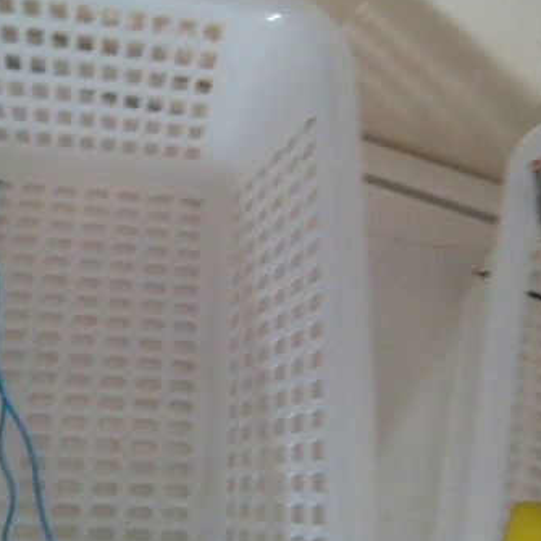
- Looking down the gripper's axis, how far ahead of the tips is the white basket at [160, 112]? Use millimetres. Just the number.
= 234
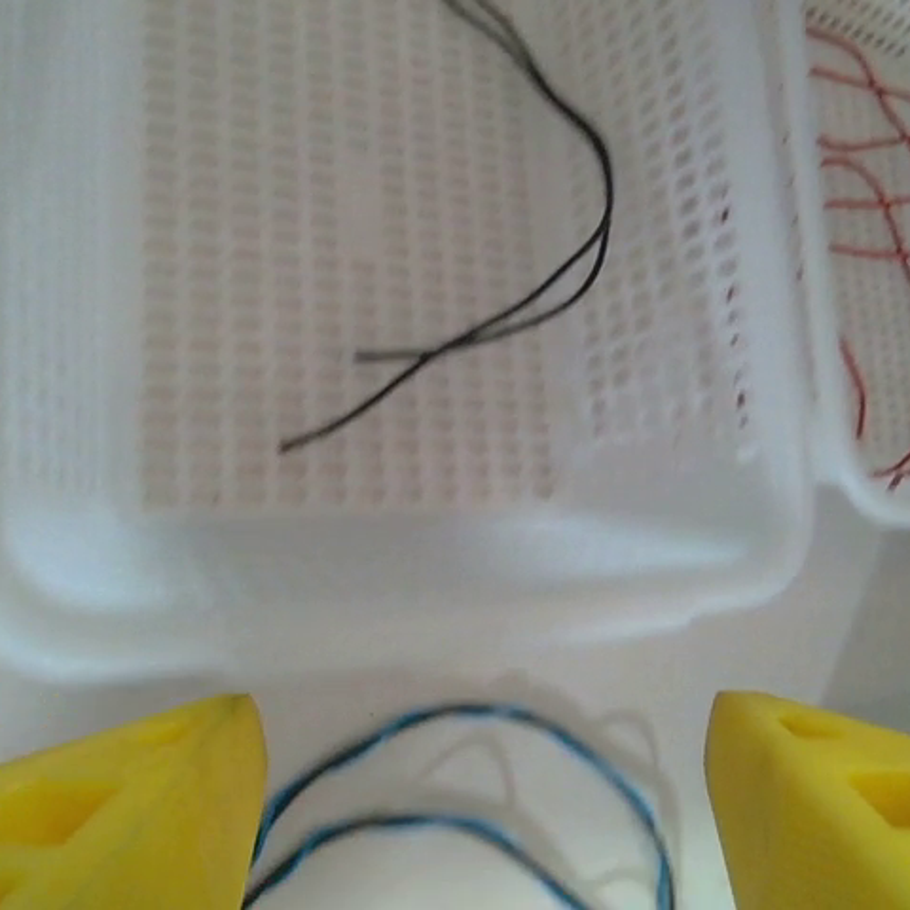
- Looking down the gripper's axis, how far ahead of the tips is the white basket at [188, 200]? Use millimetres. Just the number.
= 229
